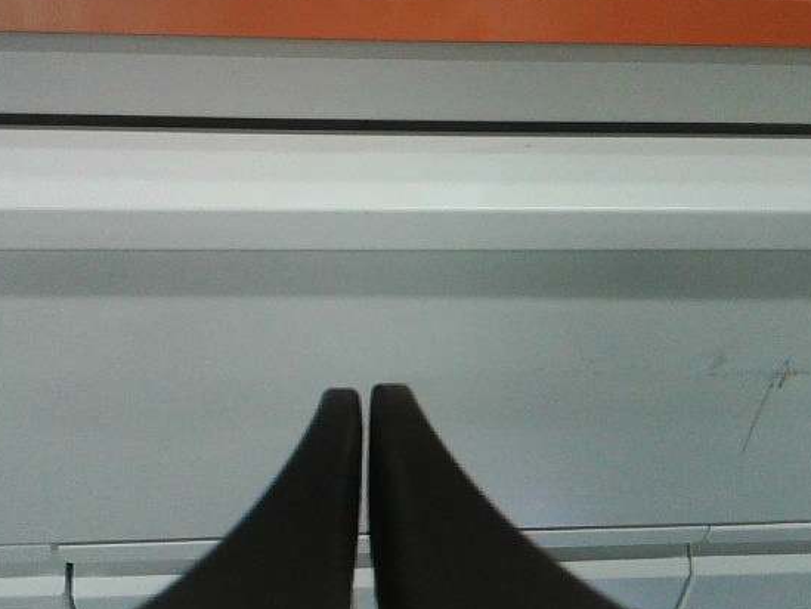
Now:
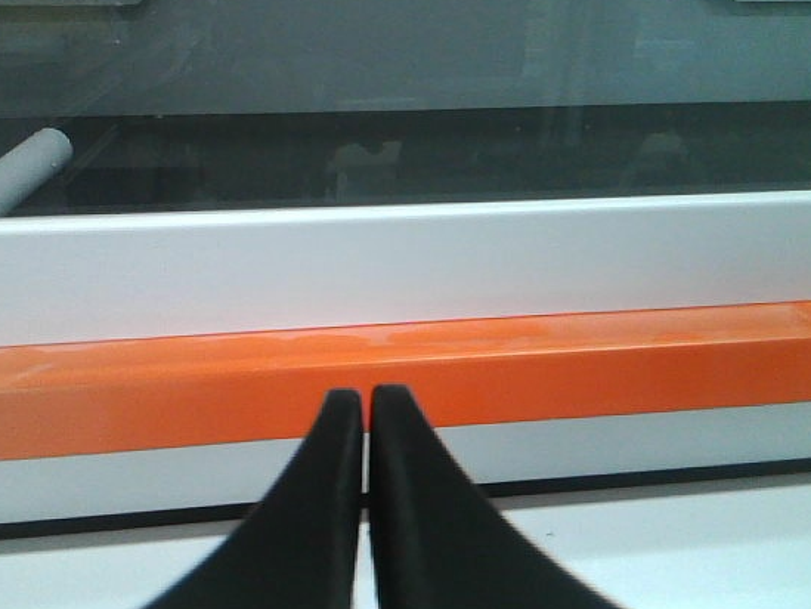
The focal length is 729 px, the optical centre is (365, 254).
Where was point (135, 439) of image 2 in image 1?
[256, 27]
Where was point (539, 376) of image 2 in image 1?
[547, 3]
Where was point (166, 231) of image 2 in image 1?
out of view
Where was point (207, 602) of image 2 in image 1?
on the gripper
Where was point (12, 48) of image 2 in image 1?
out of view
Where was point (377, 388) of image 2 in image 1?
on the gripper
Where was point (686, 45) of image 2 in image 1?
out of view
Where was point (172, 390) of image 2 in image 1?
out of view
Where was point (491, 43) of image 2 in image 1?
out of view
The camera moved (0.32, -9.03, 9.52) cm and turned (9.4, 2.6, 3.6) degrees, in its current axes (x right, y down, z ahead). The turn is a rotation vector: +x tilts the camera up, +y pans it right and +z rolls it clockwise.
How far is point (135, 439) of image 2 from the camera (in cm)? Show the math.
Match in image 1: (256, 27)
Lens distortion: small
Corrected for the turn = (256, 27) rotated by (-9.4, -2.6, -3.6) degrees = (216, 160)
Parallax in y = 160 - 439 = -279 px
Pixels from centre = 160 - 254 = -94 px
Depth = (focal length × move down - pixels from centre × move ahead) / parallax = (729 × (-9.03) - (-94) × 9.52) / (-279) = (-6582.87 - (-894.88)) / (-279) = -5687.99 / (-279) = 20.4 cm
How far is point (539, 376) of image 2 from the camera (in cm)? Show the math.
Match in image 1: (547, 3)
Lens distortion: small
Corrected for the turn = (547, 3) rotated by (-9.4, -2.6, -3.6) degrees = (494, 123)
Parallax in y = 123 - 376 = -253 px
Pixels from centre = 123 - 254 = -131 px
Depth = (focal length × move down - pixels from centre × move ahead) / parallax = (729 × (-9.03) - (-131) × 9.52) / (-253) = (-6582.87 - (-1247.12)) / (-253) = -5335.75 / (-253) = 21.1 cm
